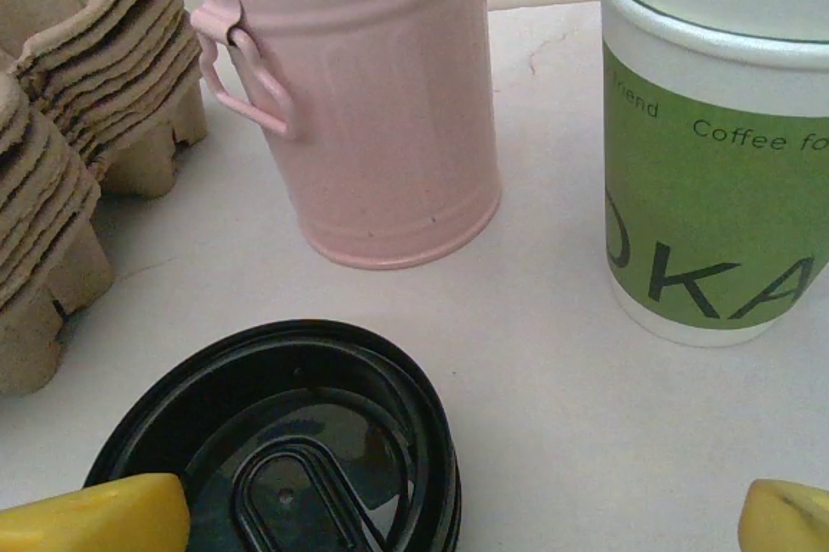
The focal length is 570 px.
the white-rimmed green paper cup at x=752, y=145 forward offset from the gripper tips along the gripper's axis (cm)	5.3
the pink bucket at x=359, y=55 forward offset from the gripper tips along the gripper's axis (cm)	10.5
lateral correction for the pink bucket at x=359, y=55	left
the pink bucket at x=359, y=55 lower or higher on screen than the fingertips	higher
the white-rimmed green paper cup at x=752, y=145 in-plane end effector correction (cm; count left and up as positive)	(-6.1, +4.9)
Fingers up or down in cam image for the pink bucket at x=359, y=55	up
